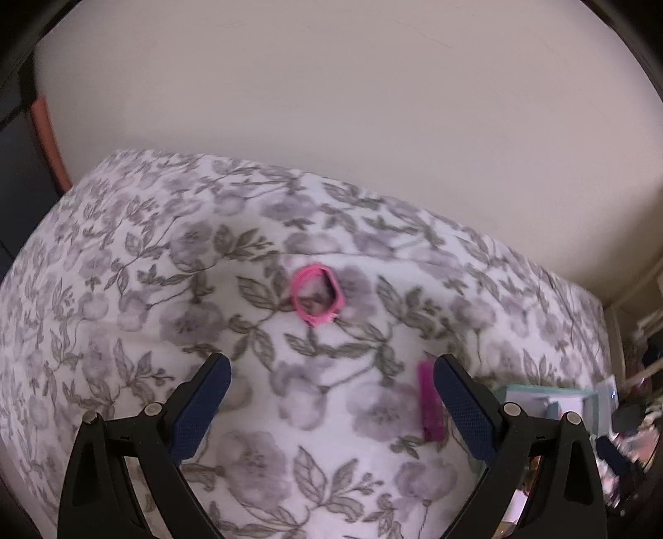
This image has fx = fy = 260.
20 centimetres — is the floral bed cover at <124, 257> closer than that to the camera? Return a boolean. False
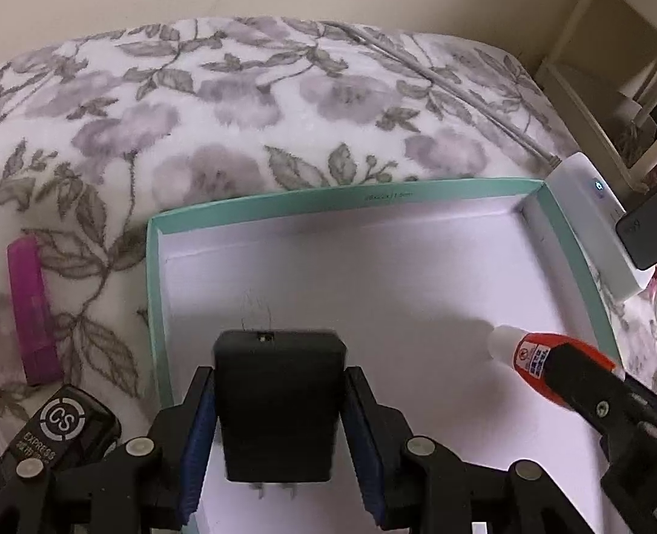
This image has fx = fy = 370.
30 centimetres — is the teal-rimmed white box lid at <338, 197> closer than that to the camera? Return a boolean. True
